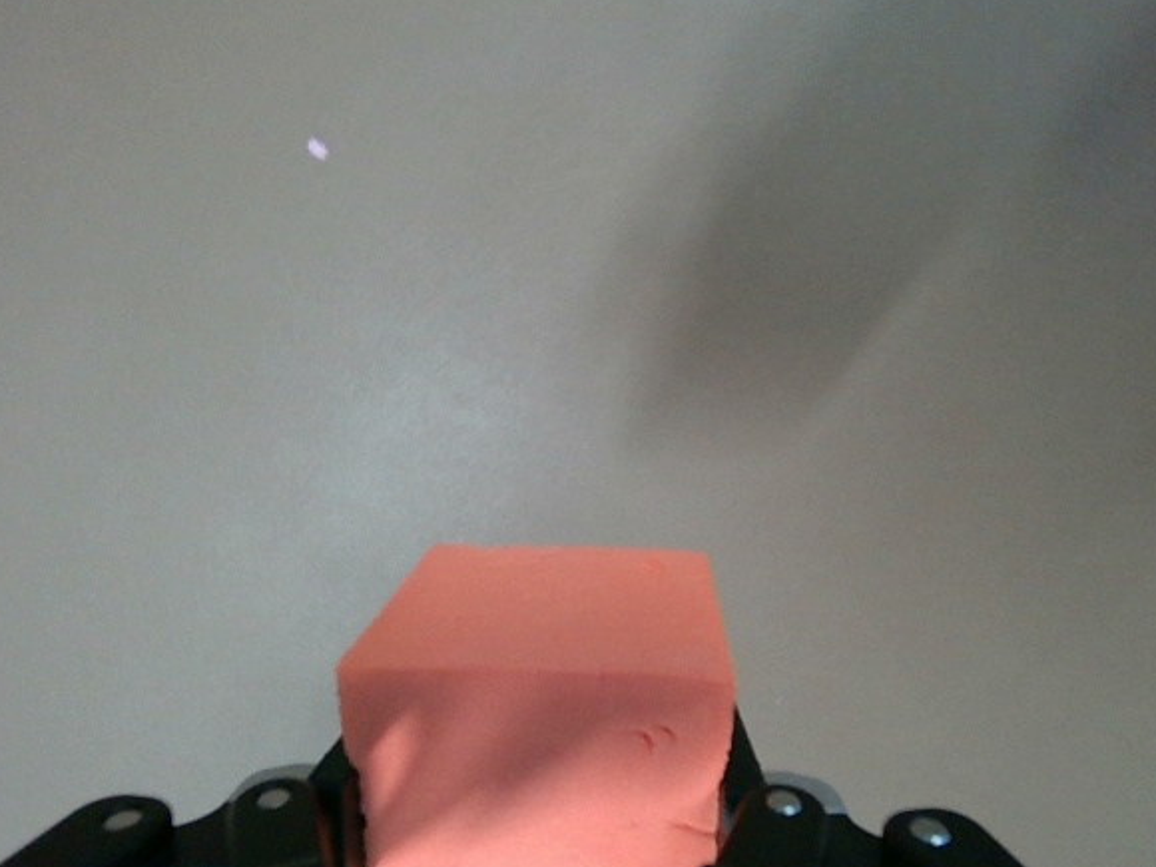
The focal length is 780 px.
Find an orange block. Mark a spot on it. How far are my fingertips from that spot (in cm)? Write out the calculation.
Where the fingertips would meet: at (553, 751), depth ≈ 16.4 cm
Orange block: at (537, 698), depth ≈ 11.7 cm
Forward = object depth - fingertip depth = 11.7 - 16.4 = -4.7 cm
Right of the fingertips ≈ 0.0 cm
Down from the fingertips ≈ -2.6 cm
Total distance = √(forward² + right² + down²) = √((-4.7)² + 0.0² + (-2.6)²) = 5.4 cm
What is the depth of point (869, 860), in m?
0.11
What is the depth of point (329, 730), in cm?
39.0
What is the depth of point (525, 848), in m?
0.12
